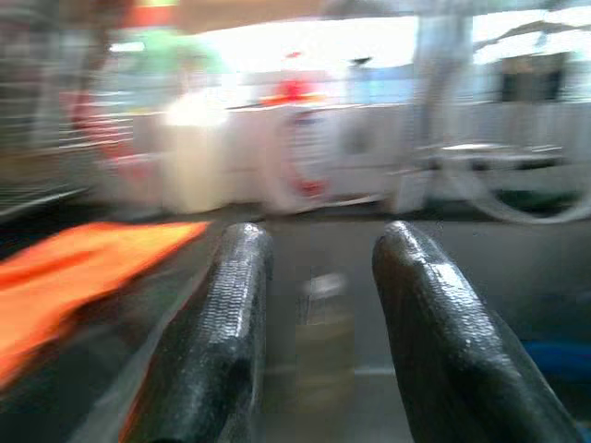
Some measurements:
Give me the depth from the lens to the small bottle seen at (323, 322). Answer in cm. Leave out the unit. 42.2
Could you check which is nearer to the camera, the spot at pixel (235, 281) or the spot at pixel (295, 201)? spot at pixel (235, 281)
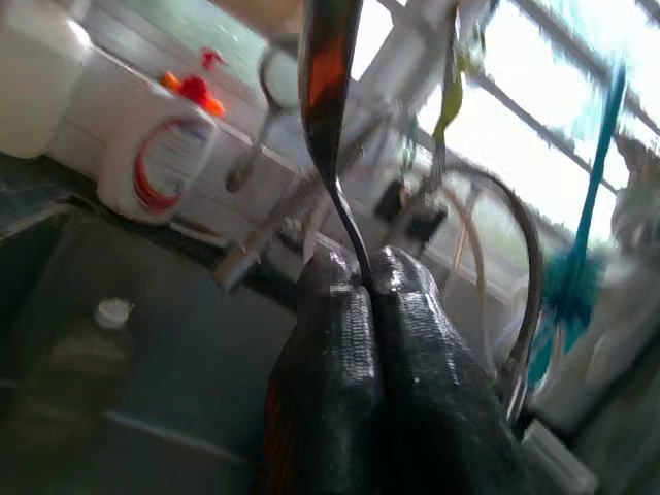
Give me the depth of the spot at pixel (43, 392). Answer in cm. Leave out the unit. 38.1
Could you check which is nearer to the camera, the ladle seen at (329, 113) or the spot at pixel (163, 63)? ladle seen at (329, 113)
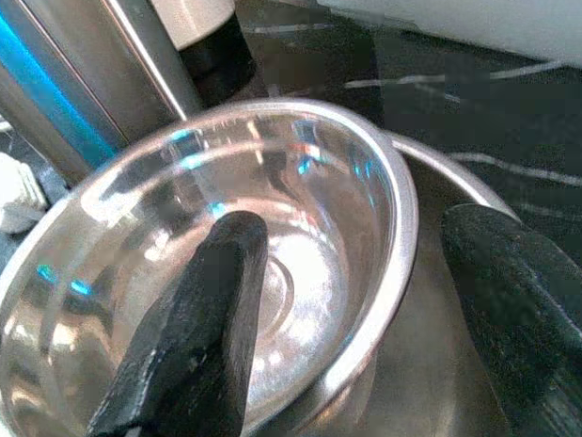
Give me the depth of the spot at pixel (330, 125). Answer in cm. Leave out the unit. 13.3
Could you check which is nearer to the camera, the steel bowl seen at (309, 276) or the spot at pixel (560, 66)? steel bowl seen at (309, 276)
